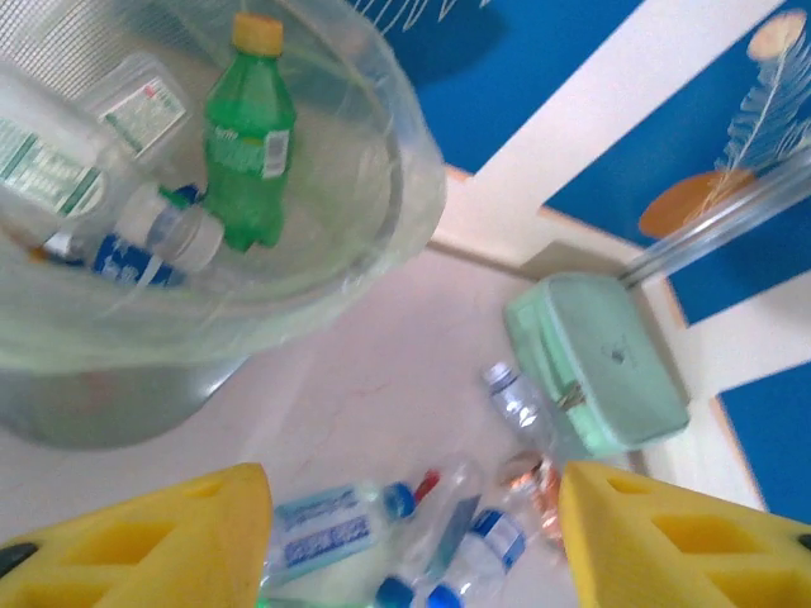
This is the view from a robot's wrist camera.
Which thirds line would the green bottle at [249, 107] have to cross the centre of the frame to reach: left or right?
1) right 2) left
1
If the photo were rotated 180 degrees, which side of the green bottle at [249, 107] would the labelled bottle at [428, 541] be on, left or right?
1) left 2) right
1
